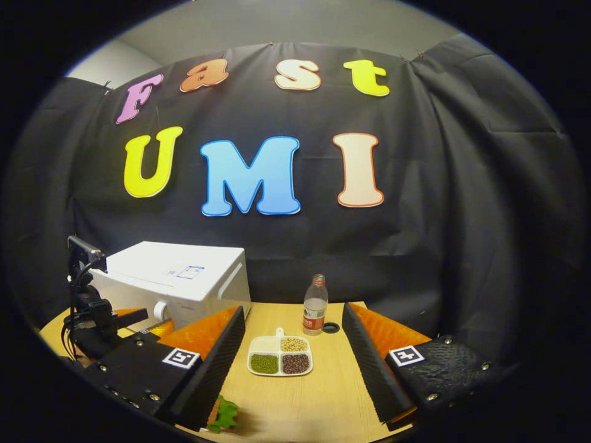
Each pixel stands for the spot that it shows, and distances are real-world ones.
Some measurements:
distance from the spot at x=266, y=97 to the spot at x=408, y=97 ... 58.8 cm
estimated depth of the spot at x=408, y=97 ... 56.4 cm
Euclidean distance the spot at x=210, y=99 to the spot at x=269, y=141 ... 33.3 cm
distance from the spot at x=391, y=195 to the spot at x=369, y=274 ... 32.3 cm
